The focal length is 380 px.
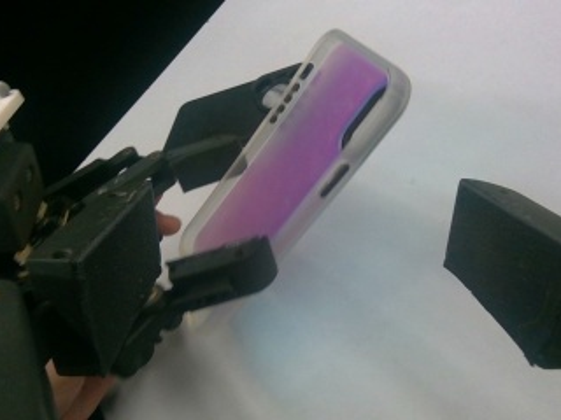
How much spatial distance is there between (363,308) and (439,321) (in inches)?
1.53

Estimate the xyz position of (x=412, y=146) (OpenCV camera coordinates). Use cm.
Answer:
(8.5, -4.1, 24.5)

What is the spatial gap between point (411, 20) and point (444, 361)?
264 millimetres

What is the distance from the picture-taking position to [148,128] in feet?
1.491

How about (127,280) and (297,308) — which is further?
(297,308)

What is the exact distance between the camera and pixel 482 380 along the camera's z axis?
164mm

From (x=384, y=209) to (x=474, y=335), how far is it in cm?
8.6

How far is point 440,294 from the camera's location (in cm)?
19.1

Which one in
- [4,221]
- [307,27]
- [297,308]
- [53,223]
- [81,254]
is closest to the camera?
[81,254]

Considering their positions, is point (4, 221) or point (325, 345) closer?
point (4, 221)

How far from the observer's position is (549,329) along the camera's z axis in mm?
71

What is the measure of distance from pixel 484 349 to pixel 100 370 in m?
0.162

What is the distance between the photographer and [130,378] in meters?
0.269

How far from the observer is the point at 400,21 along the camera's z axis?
31.5 cm

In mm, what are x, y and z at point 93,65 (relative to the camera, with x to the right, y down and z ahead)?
(-384, -297, 772)

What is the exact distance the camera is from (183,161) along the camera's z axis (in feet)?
0.648

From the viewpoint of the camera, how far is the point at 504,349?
0.166 m

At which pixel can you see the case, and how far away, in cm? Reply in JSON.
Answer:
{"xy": [291, 165], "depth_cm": 16.7}
